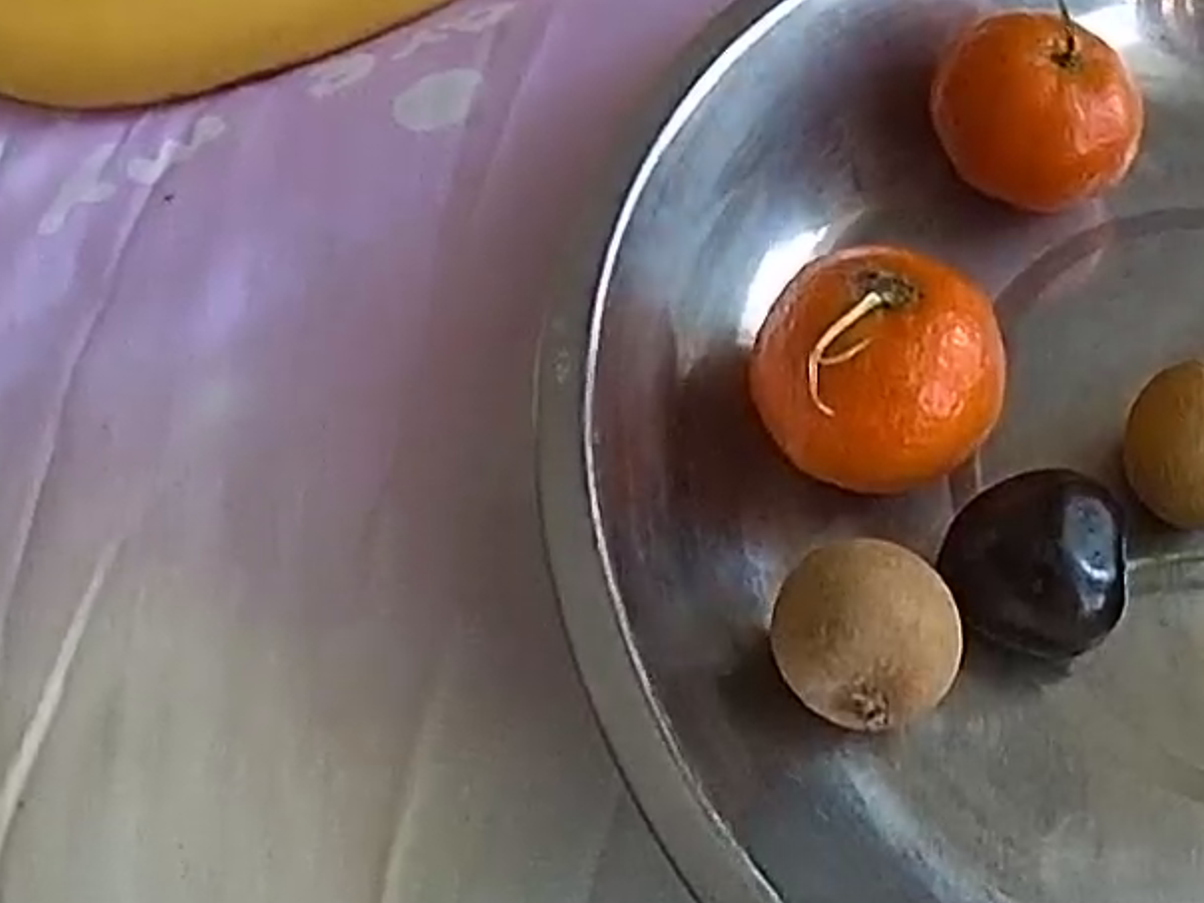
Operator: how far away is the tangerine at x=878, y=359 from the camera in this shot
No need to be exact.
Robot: Depth: 18 cm.
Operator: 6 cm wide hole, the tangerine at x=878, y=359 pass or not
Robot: Yes.
